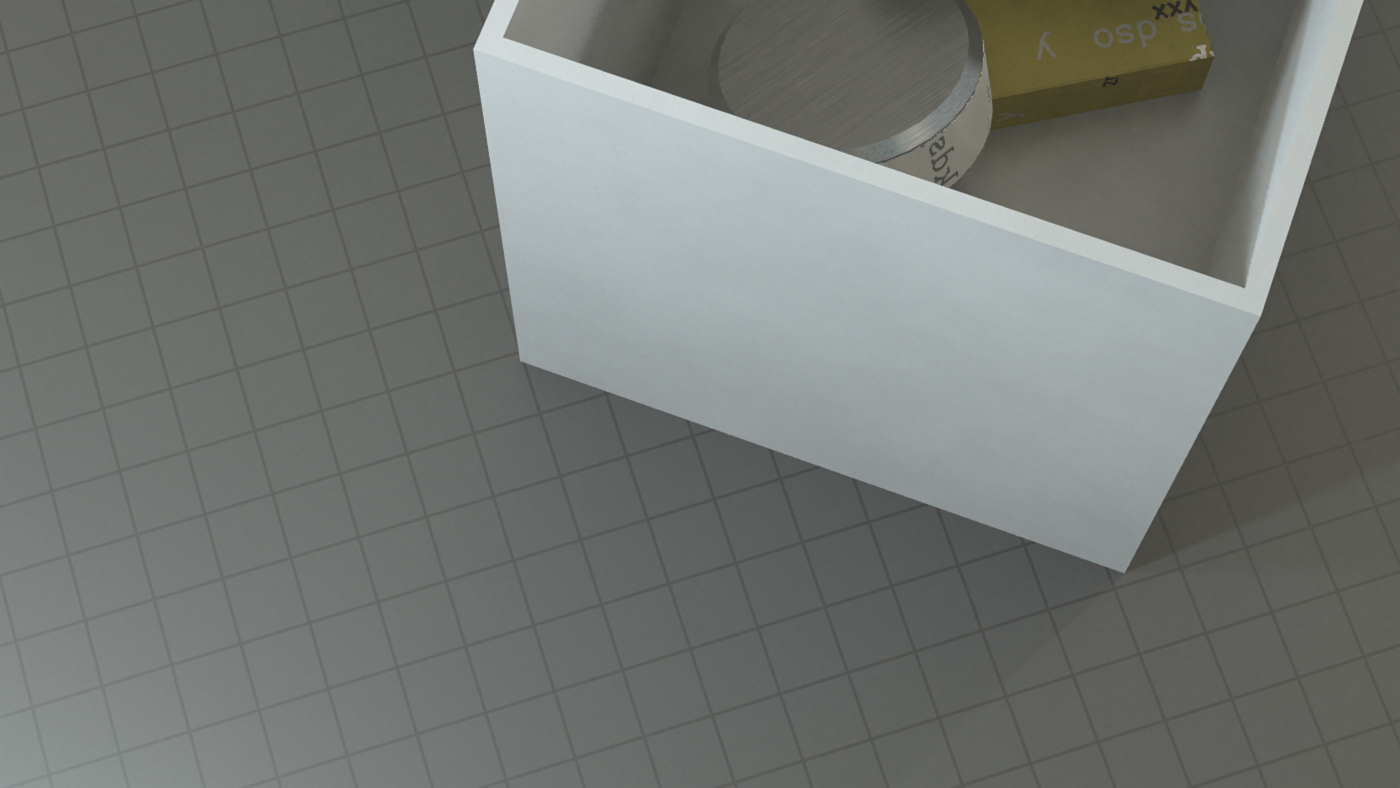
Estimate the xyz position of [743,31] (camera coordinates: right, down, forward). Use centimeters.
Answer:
(1.3, -11.2, 88.7)

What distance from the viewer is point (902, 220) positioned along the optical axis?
703 millimetres

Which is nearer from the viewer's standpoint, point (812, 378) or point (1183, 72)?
point (812, 378)

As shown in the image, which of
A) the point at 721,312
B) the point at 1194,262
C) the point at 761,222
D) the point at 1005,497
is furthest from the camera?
the point at 1194,262

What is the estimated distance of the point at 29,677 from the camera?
87.3 cm

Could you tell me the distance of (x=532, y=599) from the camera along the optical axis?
88.2 centimetres

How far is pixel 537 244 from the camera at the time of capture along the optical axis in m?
0.808

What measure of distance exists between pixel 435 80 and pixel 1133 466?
0.279m

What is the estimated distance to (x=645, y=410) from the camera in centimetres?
90.3

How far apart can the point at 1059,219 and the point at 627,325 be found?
162 millimetres

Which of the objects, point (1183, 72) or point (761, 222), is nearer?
point (761, 222)

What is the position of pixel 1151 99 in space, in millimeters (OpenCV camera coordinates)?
(147, -96, 937)

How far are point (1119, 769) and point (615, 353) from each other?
19.7 centimetres

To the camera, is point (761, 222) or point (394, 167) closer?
point (761, 222)

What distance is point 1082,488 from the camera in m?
0.830

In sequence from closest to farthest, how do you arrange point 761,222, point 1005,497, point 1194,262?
point 761,222
point 1005,497
point 1194,262

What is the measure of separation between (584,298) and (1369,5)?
299 mm

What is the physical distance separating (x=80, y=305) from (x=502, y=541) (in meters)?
0.157

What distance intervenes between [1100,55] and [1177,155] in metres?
0.044

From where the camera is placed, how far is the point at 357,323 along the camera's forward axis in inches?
35.91

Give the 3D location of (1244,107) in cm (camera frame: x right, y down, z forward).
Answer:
(17.7, -9.3, 93.6)

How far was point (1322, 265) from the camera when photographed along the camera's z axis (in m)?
0.921

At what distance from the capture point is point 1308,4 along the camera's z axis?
0.861m
